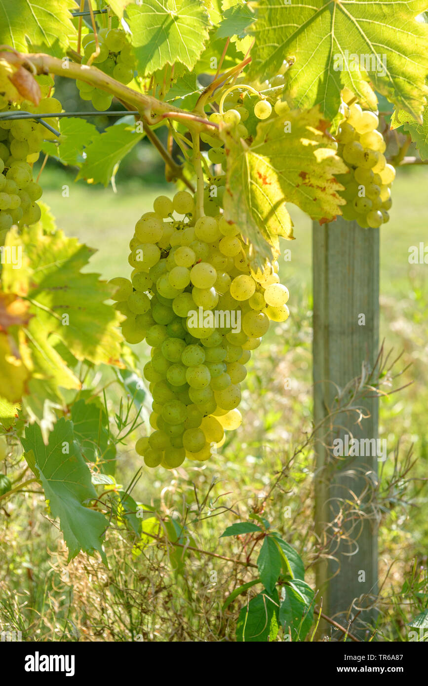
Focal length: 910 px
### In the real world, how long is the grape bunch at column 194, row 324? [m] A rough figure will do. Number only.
0.20

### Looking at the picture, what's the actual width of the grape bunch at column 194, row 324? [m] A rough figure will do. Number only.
0.12

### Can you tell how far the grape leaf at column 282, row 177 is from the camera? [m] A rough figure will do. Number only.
0.64

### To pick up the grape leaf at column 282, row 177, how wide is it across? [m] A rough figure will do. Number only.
0.10

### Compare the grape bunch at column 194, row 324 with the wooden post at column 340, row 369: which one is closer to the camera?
grape bunch

